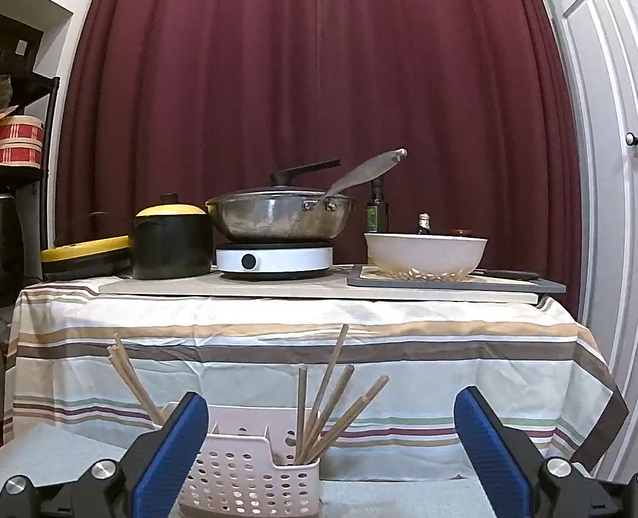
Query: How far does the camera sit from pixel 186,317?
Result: approx. 22.4 inches
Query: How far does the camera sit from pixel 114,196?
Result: approx. 43.6 inches
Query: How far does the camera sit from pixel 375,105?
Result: approx. 38.4 inches
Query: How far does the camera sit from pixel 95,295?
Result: approx. 25.9 inches
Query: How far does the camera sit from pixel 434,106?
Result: approx. 38.2 inches
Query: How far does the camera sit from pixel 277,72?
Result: approx. 41.2 inches
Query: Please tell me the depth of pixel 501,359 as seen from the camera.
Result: approx. 18.5 inches
